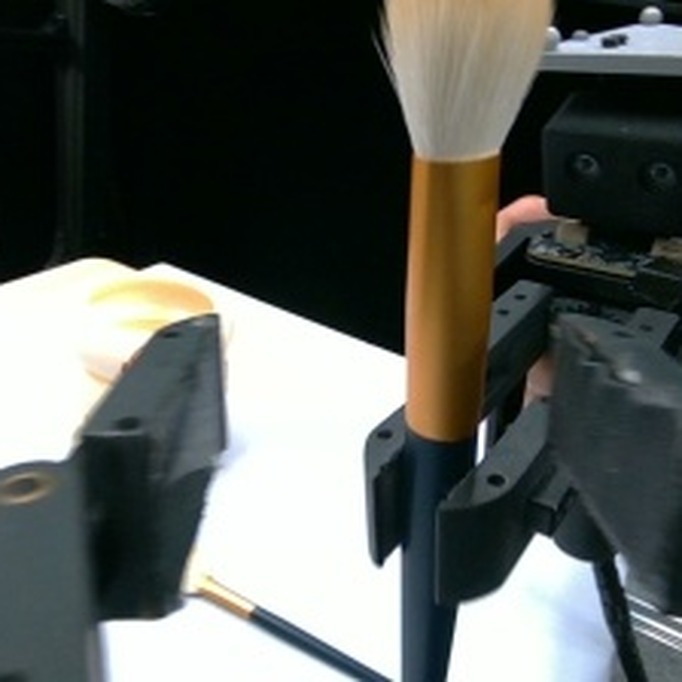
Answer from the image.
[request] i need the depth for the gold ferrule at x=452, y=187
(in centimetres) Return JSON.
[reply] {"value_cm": 10.3}
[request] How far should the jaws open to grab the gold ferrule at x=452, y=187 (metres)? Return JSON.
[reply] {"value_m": 0.014}
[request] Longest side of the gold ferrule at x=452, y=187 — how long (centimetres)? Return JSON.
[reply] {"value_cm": 4.7}
